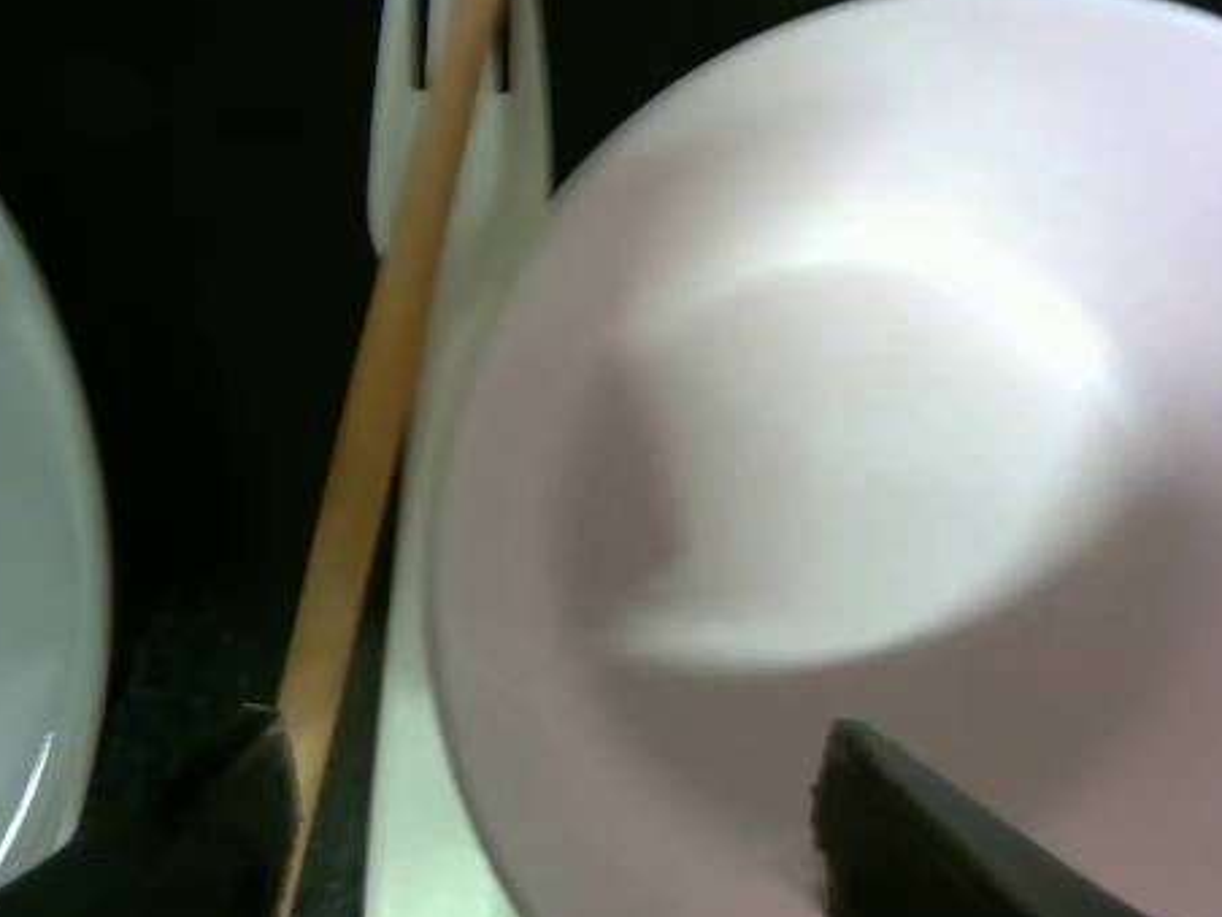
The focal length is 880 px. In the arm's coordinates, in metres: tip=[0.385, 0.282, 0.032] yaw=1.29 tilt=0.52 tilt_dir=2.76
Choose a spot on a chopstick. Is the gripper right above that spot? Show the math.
Chopstick: at (396, 320)
Where the gripper would land: (552, 762)
Error right in the picture ≈ -0.020 m
Error up in the picture ≈ 0.052 m
Picture right, in the arm's axes = (cos(yaw), sin(yaw)) = (cos(1.29), sin(1.29)) = (0.277, 0.961)
Picture up, in the arm's axes = (-sin(yaw), cos(yaw)) = (-0.961, 0.277)
Move = error right × picture right + error up × picture up = -0.020 × (0.277, 0.961) + 0.052 × (-0.961, 0.277) = (-0.056, -0.005) m
Goal = tip + move = (0.385, 0.282) + (-0.056, -0.005) = (0.329, 0.277) m
Length of the move = √((-0.056)² + (-0.005)²) = 0.056 m
Lined up (within 0.02 m)? 0.056 ≥ 0.02, so no
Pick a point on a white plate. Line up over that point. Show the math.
White plate: at (944, 442)
Where the gripper would land: (552, 762)
Error right in the picture ≈ 0.059 m
Error up in the picture ≈ 0.038 m
Picture right, in the arm's axes = (cos(yaw), sin(yaw)) = (cos(1.29), sin(1.29)) = (0.277, 0.961)
Picture up, in the arm's axes = (-sin(yaw), cos(yaw)) = (-0.961, 0.277)
Move = error right × picture right + error up × picture up = 0.059 × (0.277, 0.961) + 0.038 × (-0.961, 0.277) = (-0.020, 0.067) m
Goal = tip + move = (0.385, 0.282) + (-0.020, 0.067) = (0.365, 0.349) m
Length of the move = √((-0.020)² + 0.067²) = 0.070 m
Lined up to begin with (within 0.02 m)? 0.070 ≥ 0.02, so no
